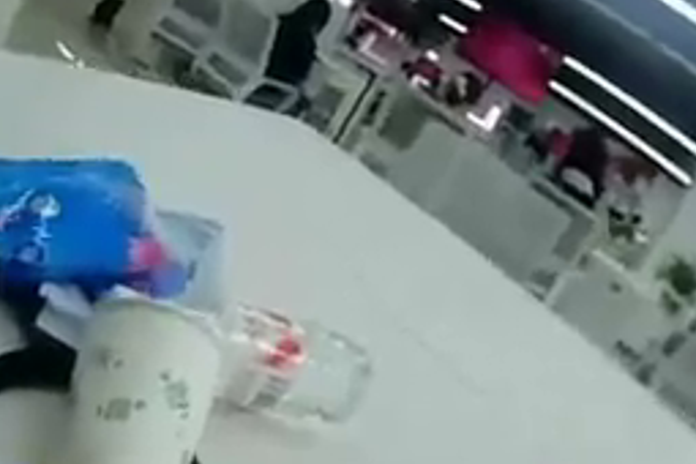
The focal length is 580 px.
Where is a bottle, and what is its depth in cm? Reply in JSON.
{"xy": [290, 369], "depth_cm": 33.5}
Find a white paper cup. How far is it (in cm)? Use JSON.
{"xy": [151, 356], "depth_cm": 23.6}
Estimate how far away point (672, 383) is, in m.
2.562
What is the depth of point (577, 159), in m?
2.570
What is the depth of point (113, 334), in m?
0.241
